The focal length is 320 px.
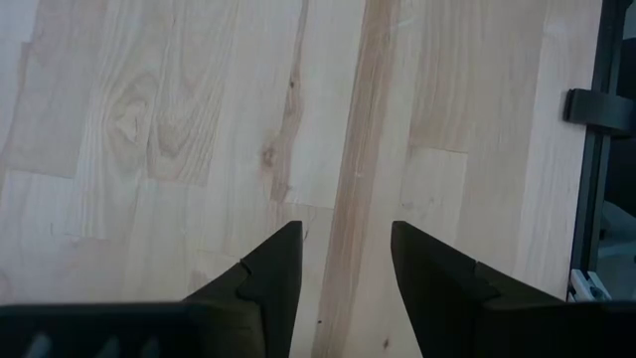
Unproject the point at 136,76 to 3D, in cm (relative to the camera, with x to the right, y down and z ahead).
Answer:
(-13.3, -7.7, 23.1)

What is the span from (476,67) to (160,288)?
284 mm

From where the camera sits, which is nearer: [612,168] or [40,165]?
[40,165]

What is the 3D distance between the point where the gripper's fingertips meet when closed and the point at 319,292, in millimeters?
136

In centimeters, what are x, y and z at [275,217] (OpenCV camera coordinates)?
(-3.2, 2.5, 23.2)

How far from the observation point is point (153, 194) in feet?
0.75

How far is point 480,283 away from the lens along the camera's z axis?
0.210ft

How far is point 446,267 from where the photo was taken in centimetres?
7.2

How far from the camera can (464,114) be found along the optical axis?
24.2 cm

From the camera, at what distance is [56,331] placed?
1.38 inches

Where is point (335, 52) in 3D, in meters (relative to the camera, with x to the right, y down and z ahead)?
(0.011, -0.097, 0.238)

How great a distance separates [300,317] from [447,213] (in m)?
0.13

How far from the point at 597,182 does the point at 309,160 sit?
0.22 m

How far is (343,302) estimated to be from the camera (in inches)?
9.12

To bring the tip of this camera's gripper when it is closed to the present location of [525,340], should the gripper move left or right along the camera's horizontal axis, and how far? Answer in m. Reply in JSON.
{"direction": "right", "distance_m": 0.020}

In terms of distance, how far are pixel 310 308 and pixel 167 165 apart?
145 millimetres

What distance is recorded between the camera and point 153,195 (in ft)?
0.75

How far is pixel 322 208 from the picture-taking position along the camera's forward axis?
234 mm

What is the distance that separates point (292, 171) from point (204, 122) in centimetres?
7.3

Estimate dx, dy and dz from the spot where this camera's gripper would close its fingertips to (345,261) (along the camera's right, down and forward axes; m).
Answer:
(0.008, 0.038, 0.124)

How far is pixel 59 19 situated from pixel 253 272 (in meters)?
0.27

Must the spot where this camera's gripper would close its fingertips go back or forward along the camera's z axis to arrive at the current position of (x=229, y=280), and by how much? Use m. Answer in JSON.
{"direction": "back", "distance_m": 0.044}

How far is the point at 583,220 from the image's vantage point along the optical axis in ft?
0.80
